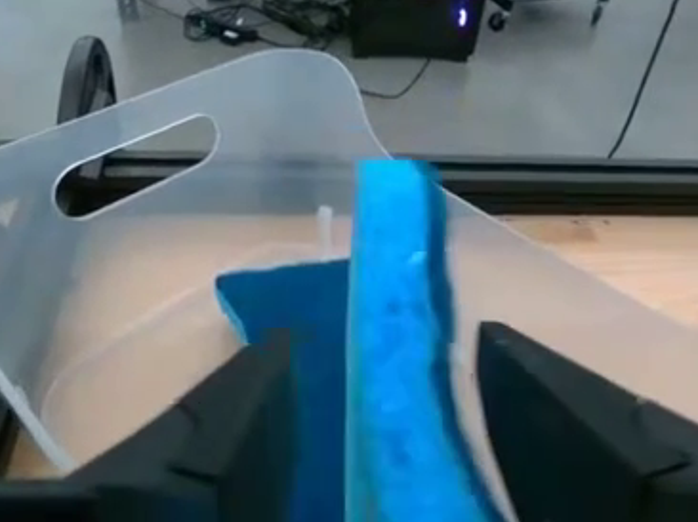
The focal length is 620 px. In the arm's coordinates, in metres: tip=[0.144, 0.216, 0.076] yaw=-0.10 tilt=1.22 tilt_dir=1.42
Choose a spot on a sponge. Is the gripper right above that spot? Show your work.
Sponge: pixel (401, 353)
Going straight down, the gripper lands at: (382, 342)
Error right in the picture ≈ 0.002 m
Error up in the picture ≈ -0.007 m
Picture right, in the arm's axes = (cos(yaw), sin(yaw)) = (cos(-0.10), sin(-0.10)) = (0.995, -0.100)
Picture up, in the arm's axes = (-sin(yaw), cos(yaw)) = (0.100, 0.995)
Move = error right × picture right + error up × picture up = 0.002 × (0.995, -0.100) + (-0.007) × (0.100, 0.995) = (0.001, -0.007) m
Goal = tip + move = (0.144, 0.216) + (0.001, -0.007) = (0.145, 0.209) m
Length of the move = √(0.001² + (-0.007)²) = 0.007 m
Lined up (within 0.02 m)? 0.007 < 0.02, so yes
